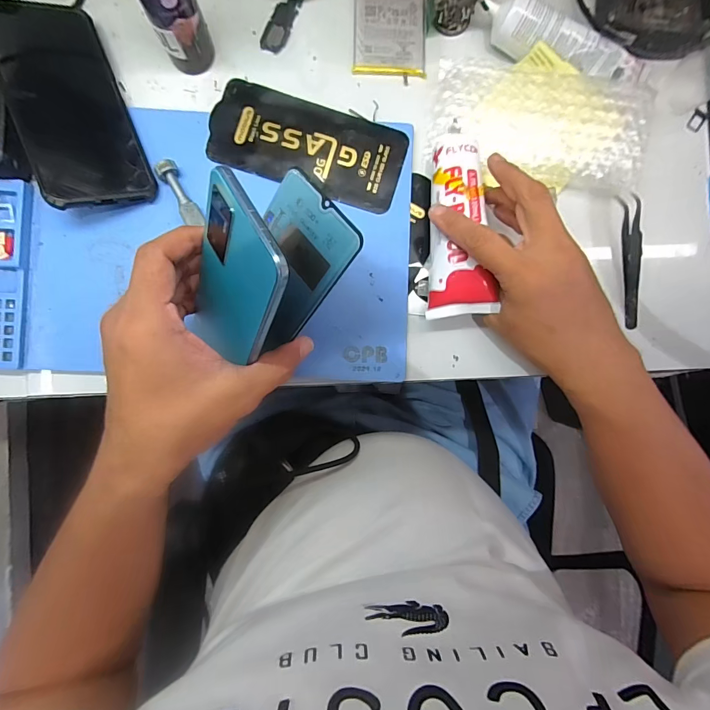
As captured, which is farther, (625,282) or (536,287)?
(625,282)

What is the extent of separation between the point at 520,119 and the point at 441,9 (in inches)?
4.47

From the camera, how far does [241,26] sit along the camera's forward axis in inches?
13.30

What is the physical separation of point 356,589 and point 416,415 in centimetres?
27.1

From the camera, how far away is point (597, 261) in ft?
1.16

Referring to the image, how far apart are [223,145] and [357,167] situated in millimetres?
115

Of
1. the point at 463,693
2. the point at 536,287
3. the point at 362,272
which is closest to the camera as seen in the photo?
the point at 463,693

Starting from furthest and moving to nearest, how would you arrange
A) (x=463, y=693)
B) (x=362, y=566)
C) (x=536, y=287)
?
(x=362, y=566) → (x=536, y=287) → (x=463, y=693)

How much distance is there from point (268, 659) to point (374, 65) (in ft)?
1.47

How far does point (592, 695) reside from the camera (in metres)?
0.20

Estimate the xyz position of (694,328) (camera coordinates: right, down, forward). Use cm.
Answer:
(30.4, -2.4, 34.8)

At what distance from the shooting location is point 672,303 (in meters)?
0.34

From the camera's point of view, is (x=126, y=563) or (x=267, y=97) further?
(x=267, y=97)

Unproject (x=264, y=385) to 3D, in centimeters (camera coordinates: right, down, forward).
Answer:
(-5.7, 1.9, 24.4)

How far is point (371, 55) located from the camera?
0.34 metres

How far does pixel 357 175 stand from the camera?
330 millimetres

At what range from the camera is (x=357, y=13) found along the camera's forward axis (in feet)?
1.11

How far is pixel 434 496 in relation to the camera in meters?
0.33

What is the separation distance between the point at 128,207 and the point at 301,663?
1.143 ft

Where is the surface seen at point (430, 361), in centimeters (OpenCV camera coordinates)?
(6.6, 0.5, 33.7)

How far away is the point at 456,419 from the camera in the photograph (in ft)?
1.66

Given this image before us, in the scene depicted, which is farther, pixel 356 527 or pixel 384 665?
pixel 356 527

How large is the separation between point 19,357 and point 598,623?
140.4 cm
